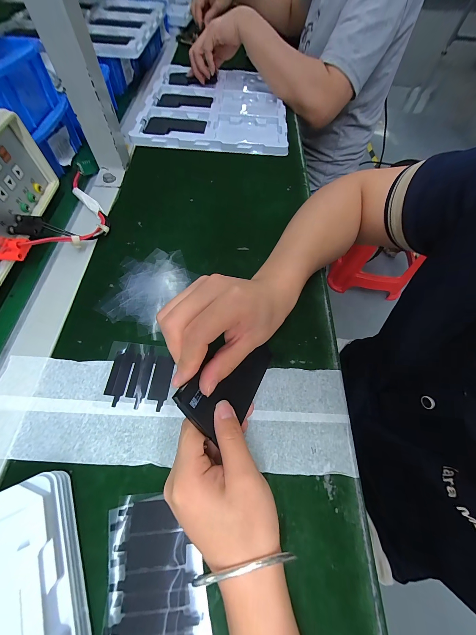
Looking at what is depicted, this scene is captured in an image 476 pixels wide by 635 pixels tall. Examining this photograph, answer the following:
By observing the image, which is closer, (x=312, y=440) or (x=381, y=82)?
(x=312, y=440)

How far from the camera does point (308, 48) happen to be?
56.7 centimetres

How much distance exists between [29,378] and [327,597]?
308mm

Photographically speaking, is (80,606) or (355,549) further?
(355,549)

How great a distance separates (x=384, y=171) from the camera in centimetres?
27.5

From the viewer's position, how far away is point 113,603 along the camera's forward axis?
166mm

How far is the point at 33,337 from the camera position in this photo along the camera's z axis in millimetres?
250

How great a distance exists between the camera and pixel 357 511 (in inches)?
7.68

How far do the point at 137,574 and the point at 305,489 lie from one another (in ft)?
0.457

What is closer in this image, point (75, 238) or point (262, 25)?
point (75, 238)

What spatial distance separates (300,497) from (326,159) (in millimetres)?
794

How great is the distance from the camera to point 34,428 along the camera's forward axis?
8.45 inches

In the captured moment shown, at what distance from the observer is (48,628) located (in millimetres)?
142

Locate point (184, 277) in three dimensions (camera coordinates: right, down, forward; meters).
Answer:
(-0.065, -0.049, 0.295)

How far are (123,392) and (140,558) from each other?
0.412 feet

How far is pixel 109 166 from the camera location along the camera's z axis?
0.376 m

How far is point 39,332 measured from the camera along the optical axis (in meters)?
0.253

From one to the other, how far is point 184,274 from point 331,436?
0.773 ft

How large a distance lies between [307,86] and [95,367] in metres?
0.595

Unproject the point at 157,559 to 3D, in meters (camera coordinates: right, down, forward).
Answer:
(-0.060, 0.180, 0.178)

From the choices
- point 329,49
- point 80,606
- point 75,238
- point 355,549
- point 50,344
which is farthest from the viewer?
point 329,49

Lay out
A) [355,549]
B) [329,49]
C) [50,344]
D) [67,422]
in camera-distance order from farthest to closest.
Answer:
1. [329,49]
2. [50,344]
3. [67,422]
4. [355,549]

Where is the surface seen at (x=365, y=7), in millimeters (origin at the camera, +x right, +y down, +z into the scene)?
(218, -528, 408)
